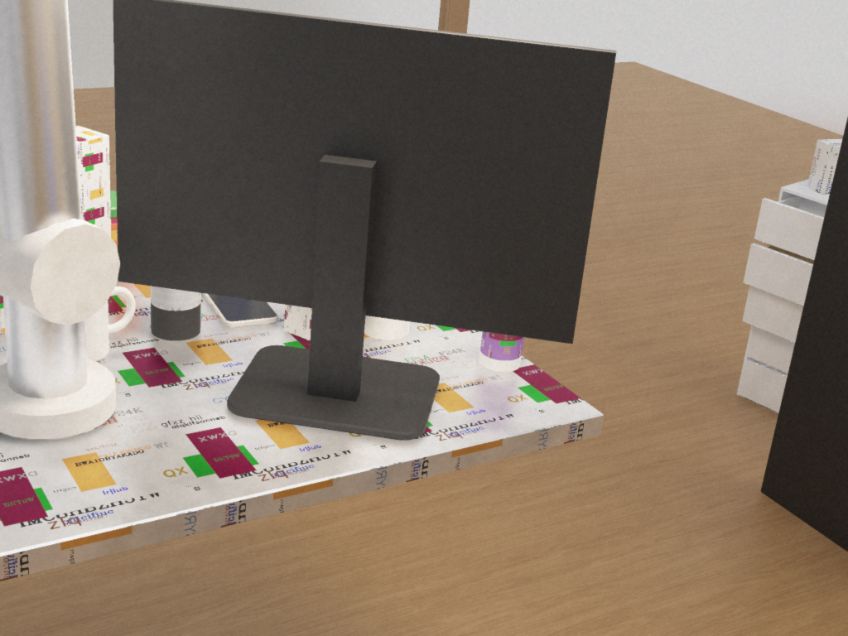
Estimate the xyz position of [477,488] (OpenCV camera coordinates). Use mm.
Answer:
(127, 405, 2886)

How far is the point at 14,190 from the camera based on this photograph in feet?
3.769

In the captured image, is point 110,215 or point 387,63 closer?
point 387,63

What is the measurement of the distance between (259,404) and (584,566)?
1.480m

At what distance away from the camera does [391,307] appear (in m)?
1.323

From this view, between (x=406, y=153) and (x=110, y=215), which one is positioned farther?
(x=110, y=215)

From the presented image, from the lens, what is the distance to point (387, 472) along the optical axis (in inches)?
49.36

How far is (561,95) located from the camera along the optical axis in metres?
1.206

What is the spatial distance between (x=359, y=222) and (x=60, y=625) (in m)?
1.400

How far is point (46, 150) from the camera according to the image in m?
1.137

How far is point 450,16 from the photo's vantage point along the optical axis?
4.233 meters

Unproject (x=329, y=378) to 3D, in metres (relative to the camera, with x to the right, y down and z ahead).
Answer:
(-0.105, 0.067, 1.339)

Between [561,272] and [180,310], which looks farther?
[180,310]

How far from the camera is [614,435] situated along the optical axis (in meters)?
3.182

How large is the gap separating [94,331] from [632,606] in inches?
59.31

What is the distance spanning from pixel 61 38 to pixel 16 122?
8.8cm

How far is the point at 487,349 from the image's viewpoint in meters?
1.464
